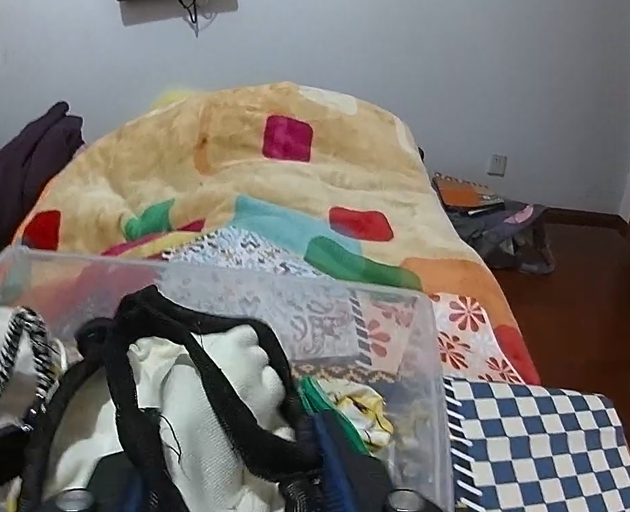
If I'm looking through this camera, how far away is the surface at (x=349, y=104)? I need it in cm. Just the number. 80.2
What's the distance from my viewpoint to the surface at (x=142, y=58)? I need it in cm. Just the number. 134.2
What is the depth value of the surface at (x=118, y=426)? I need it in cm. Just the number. 9.0
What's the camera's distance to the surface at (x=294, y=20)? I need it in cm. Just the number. 134.1
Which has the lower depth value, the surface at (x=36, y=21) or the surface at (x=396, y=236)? surface at (x=396, y=236)
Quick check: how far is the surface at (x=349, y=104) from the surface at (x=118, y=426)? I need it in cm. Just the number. 80.1
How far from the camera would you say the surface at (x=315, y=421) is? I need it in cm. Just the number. 10.6
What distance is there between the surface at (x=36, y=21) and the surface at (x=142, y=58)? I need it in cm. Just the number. 47.5
